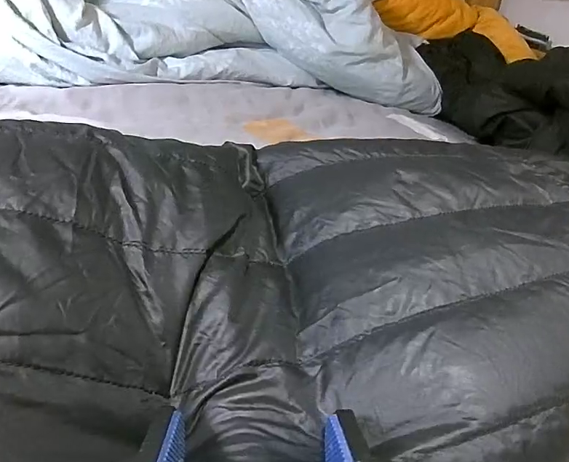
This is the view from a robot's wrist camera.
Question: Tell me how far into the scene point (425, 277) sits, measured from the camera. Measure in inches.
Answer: 5.4 inches

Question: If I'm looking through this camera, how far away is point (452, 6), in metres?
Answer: 0.956 metres

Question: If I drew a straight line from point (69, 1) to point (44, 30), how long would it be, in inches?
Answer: 2.2 inches

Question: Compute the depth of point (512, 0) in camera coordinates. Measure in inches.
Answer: 44.0 inches

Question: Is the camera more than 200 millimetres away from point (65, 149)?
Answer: no

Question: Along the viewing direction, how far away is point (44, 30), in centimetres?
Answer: 45.4 centimetres

